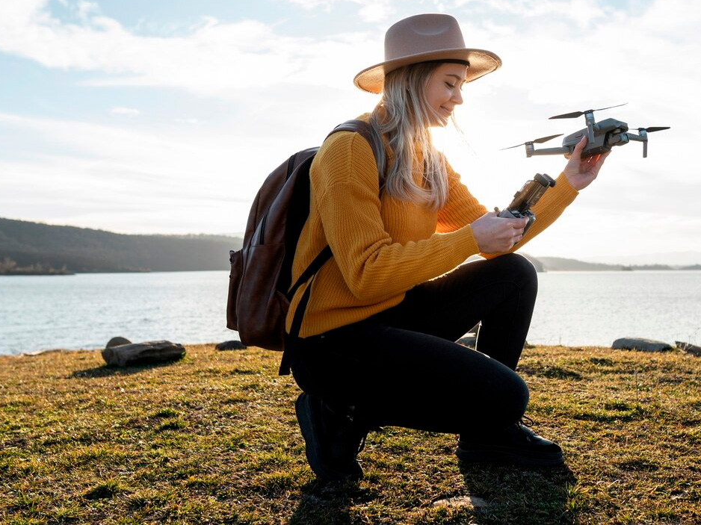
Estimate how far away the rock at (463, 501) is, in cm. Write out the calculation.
Endpoints: (432, 502), (487, 502)
True size ≈ 23.6 cm
Size in the image = 487 - 432 = 55 px
Focal length ≈ 620 px
Depth = focal length * true size / size in the image = 620 * 23.6 / 55 = 266.0 cm
